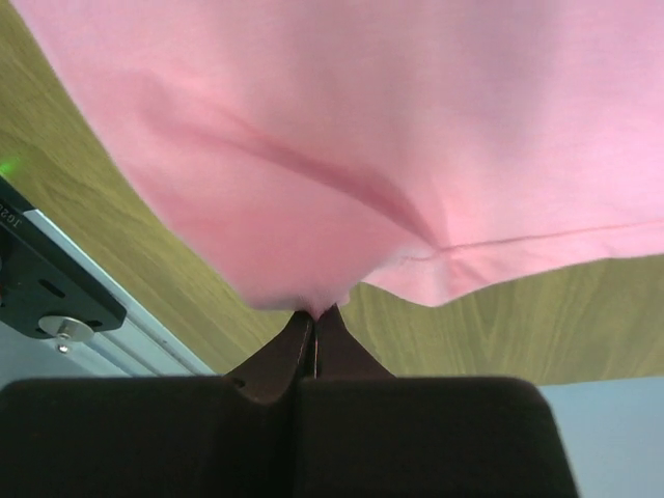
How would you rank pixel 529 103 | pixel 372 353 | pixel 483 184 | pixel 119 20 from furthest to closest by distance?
pixel 372 353 → pixel 483 184 → pixel 529 103 → pixel 119 20

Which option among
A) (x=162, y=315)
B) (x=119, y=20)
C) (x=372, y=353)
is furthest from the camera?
(x=372, y=353)

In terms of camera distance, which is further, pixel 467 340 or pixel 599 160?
pixel 467 340

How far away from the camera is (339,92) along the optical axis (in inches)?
5.38

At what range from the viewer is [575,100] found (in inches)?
5.43

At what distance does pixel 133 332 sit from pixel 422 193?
0.683 ft

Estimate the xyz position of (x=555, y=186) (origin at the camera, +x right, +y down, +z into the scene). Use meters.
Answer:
(0.090, -0.027, 0.166)

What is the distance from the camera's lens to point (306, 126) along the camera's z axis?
0.146 metres

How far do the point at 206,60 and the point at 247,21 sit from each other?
0.062 ft

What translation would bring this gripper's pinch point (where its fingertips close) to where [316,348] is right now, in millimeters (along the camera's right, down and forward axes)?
(1, 4, -52)

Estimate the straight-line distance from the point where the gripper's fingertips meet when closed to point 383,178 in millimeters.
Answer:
56

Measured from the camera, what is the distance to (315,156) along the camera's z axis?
0.156 m

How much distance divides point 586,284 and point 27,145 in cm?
26.7

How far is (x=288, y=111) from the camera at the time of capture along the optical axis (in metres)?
0.142

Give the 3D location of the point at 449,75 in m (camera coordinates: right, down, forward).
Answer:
(0.038, -0.057, 0.132)

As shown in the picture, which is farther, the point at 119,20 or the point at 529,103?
the point at 529,103

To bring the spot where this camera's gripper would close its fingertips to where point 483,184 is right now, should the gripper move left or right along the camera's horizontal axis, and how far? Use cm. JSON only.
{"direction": "right", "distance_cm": 6.6}

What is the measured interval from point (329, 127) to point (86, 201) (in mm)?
113

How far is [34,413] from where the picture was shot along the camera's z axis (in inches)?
1.28

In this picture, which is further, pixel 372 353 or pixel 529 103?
pixel 372 353

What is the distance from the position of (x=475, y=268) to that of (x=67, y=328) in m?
0.232

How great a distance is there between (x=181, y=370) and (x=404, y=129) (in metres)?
0.251

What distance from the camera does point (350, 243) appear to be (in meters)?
0.174

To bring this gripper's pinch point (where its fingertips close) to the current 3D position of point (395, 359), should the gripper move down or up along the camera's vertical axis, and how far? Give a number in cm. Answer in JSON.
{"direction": "down", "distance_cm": 5.6}

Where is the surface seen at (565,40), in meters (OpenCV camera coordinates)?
(0.070, -0.064, 0.123)

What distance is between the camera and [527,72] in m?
0.131

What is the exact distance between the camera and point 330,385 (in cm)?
3.4
